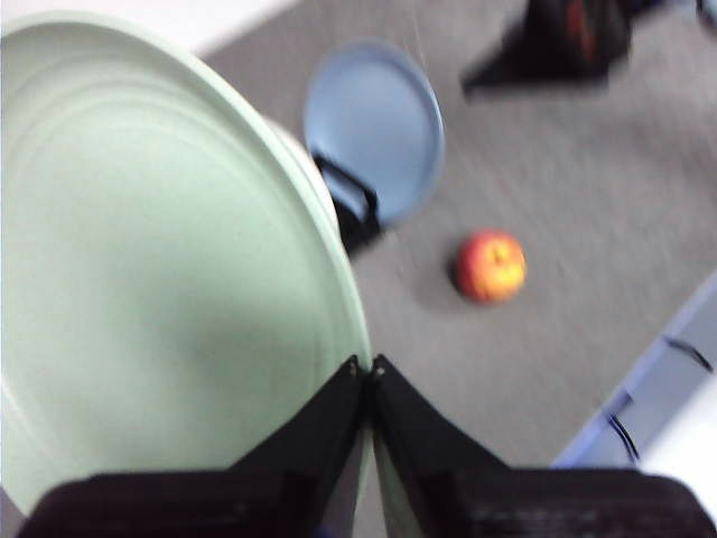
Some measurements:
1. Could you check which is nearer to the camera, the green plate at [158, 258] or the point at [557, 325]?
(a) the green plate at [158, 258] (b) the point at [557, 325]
a
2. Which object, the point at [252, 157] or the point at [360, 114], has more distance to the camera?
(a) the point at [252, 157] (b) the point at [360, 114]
b
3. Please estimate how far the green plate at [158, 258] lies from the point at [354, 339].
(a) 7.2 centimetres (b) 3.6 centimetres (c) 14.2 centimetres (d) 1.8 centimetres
a
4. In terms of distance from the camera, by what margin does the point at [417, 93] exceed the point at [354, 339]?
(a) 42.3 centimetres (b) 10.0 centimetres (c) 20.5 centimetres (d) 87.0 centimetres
a
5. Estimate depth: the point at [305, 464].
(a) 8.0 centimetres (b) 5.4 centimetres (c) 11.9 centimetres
a
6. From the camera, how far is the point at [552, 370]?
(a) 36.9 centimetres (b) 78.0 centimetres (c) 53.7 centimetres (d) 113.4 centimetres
c
